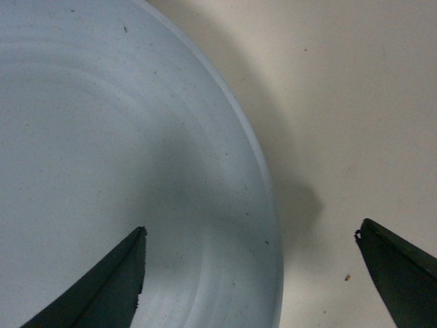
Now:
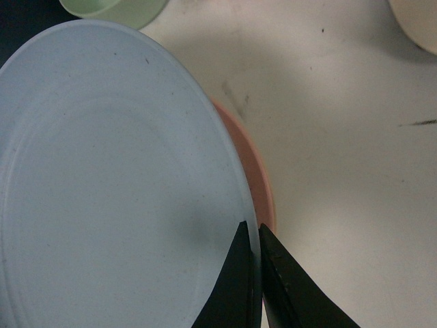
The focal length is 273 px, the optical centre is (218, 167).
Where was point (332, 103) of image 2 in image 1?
out of view
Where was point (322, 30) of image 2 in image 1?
out of view
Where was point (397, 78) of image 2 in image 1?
out of view
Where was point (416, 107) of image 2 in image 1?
out of view
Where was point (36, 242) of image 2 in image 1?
out of view
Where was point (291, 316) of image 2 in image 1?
on the gripper
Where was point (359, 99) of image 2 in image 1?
out of view
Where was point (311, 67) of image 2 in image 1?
out of view
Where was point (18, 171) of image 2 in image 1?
out of view
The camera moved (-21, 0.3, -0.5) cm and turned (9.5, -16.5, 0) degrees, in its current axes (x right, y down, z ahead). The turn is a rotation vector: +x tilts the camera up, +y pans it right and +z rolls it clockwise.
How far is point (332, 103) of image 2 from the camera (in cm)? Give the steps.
Match in image 1: out of view, so can't triangulate
Depth ≈ 19.2 cm
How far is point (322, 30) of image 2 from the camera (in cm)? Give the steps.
Match in image 1: out of view, so can't triangulate
Depth ≈ 20.7 cm
